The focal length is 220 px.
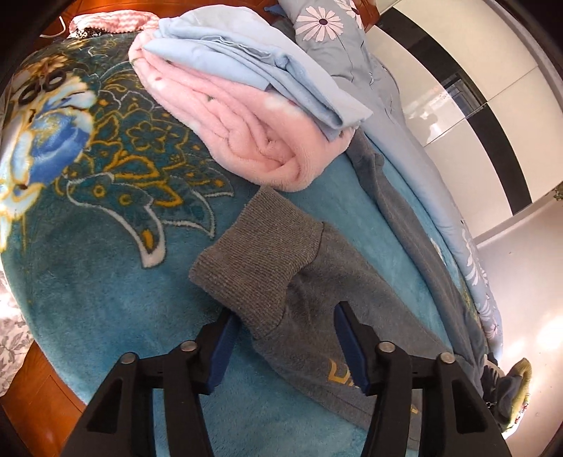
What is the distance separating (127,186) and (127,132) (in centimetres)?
6.0

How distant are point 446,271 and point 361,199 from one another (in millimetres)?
316

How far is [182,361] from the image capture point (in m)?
0.064

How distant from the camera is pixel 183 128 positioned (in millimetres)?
158

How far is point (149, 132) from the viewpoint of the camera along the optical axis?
135 mm

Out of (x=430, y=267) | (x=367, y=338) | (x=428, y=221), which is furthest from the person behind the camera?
(x=428, y=221)

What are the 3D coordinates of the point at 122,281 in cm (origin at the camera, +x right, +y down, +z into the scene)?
(-8.7, 1.8, 9.1)

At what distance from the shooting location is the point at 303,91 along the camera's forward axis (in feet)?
0.425

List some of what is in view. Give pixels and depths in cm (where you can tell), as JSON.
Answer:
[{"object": "light blue garment", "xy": [253, 60]}, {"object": "daisy-print duvet", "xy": [369, 70], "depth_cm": 56.0}, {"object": "ribbed leg cuff", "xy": [256, 260], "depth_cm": 11.5}, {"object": "folded pink fleece", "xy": [246, 116], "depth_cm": 14.7}, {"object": "teal flowered blanket", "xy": [105, 274], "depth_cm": 8.5}]

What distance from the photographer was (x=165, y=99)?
14.7 centimetres

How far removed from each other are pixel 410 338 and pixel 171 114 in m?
0.363

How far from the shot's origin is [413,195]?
0.530 m

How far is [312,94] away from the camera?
12.9cm

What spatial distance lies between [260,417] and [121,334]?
9.3cm

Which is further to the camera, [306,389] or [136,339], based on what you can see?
[306,389]

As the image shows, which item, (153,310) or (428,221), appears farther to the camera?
(428,221)

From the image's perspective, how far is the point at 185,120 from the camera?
0.510 ft

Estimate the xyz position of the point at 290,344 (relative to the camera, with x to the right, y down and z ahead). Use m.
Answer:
(0.003, 0.060, 0.124)
